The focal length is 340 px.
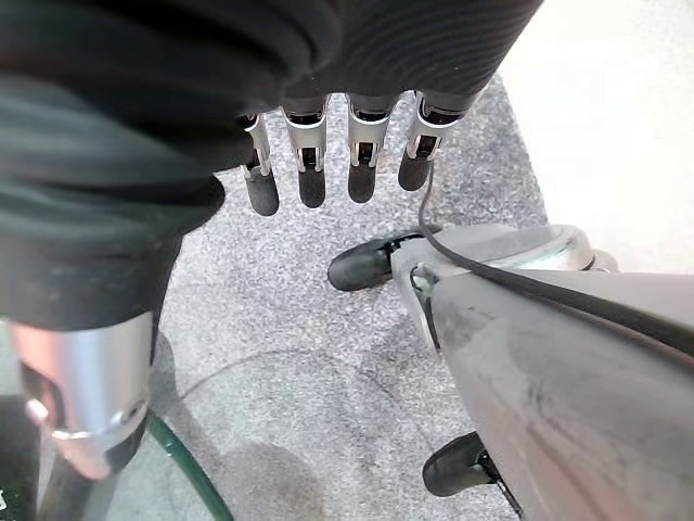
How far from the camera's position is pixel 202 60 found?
41 mm

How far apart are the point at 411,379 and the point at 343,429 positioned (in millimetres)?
151

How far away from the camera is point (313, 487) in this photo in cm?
62.8

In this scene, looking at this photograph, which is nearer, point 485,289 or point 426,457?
point 485,289

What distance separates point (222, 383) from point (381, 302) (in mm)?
324

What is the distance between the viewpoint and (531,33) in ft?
1.803

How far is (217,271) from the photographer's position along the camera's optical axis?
1.991 ft

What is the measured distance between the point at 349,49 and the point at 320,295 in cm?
53.5

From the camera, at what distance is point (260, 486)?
64.0 cm

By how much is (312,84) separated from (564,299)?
0.102 m

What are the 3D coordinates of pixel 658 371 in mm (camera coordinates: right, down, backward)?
(68, 19, -71)

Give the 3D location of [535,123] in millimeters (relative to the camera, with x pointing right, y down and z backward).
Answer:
(327, -253, -556)

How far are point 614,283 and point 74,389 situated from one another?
14.4 centimetres

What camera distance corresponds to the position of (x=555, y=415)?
8.0cm

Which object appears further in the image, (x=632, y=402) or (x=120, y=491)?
(x=120, y=491)

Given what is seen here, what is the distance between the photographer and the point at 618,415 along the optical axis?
6.8cm

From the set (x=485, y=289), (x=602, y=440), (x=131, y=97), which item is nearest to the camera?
(x=131, y=97)

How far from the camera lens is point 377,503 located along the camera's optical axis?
617 millimetres

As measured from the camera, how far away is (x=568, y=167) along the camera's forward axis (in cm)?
55.3

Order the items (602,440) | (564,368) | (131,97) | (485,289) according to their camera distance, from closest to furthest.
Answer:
(131,97), (602,440), (564,368), (485,289)

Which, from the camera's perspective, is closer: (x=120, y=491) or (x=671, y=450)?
(x=671, y=450)

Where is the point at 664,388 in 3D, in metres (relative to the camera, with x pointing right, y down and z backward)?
(0.065, 0.021, -0.067)

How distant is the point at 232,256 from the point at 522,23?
0.577m
